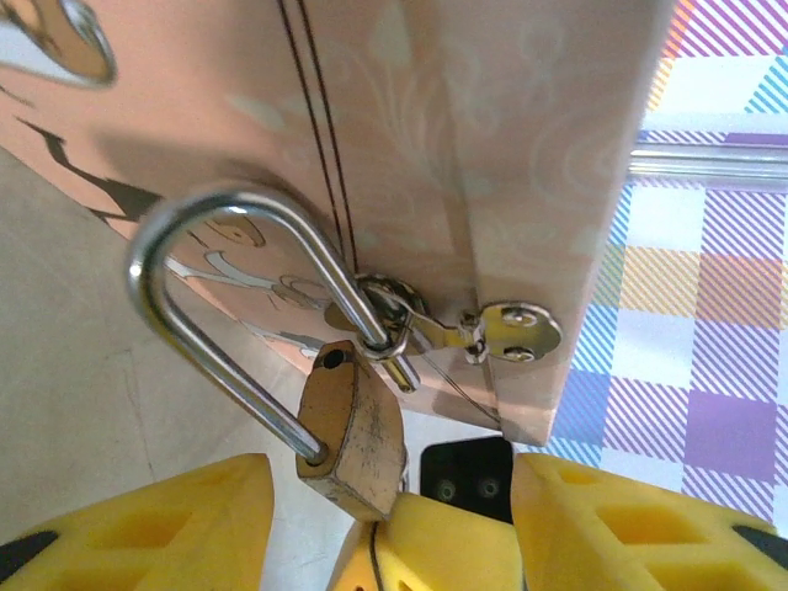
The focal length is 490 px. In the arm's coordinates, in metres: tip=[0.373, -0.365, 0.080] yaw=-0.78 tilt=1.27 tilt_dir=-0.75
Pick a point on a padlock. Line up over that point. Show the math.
Padlock: at (349, 409)
Going straight down, the gripper lands at: (351, 471)
Offset right in the image ~ 0.005 m
Offset up in the image ~ 0.011 m
Image right, in the arm's axes = (cos(yaw), sin(yaw)) = (cos(-0.78), sin(-0.78)) = (0.711, -0.703)
Image up, in the arm's axes = (-sin(yaw), cos(yaw)) = (0.703, 0.711)
Move = offset right * image right + offset up * image up = 0.005 * (0.711, -0.703) + 0.011 * (0.703, 0.711) = (0.011, 0.004) m
Goal = tip + move = (0.373, -0.365) + (0.011, 0.004) = (0.384, -0.361) m
Length of the move = sqrt(0.011**2 + 0.004**2) = 0.012 m
Lined up already (within 0.02 m)? 0.012 < 0.02, so yes
